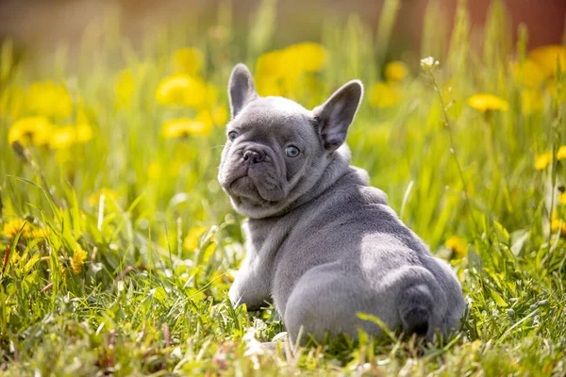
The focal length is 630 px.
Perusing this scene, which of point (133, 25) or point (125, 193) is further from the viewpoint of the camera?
point (133, 25)

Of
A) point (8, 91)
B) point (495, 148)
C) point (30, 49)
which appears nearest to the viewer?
point (495, 148)

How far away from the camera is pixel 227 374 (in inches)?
96.3

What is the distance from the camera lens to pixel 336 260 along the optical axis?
9.79 feet

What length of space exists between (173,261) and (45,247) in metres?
0.79

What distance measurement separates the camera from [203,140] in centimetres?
555

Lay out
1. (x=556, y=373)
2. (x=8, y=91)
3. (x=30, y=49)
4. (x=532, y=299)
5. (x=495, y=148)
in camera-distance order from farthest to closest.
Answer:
(x=30, y=49) → (x=8, y=91) → (x=495, y=148) → (x=532, y=299) → (x=556, y=373)

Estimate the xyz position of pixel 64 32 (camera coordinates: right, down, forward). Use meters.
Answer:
(-3.93, -2.81, 11.30)

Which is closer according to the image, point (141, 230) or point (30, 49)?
point (141, 230)

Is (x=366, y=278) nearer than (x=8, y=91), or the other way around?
(x=366, y=278)

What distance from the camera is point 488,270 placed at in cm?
376

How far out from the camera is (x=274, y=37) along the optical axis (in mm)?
11664

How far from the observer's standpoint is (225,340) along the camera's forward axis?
9.75 ft

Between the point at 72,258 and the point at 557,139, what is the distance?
2.98 metres

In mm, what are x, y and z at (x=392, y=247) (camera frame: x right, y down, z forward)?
(519, 279, 2967)

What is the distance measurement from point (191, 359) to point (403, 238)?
1.17 m

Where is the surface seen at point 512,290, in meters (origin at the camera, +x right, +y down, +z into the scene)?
(1.29, 0.57, 3.51)

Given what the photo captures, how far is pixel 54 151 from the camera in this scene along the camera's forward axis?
5301mm

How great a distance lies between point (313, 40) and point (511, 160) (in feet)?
23.7

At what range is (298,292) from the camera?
2871mm

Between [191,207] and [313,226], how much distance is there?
1.70m

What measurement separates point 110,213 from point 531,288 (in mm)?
2822

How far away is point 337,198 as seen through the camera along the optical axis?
3.48m
